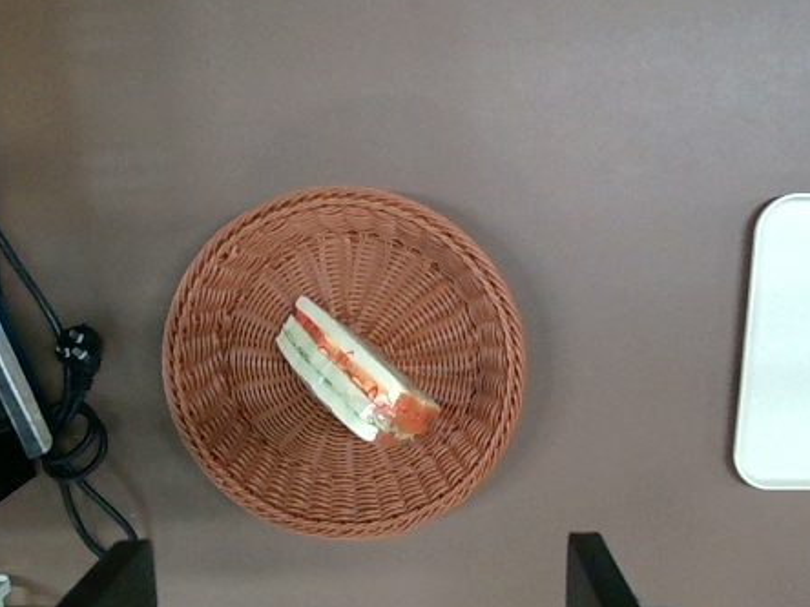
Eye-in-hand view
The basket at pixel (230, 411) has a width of 29.4 centimetres.
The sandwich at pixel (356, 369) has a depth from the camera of 53.0 centimetres.
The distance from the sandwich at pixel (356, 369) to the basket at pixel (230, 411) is 15.4 centimetres.
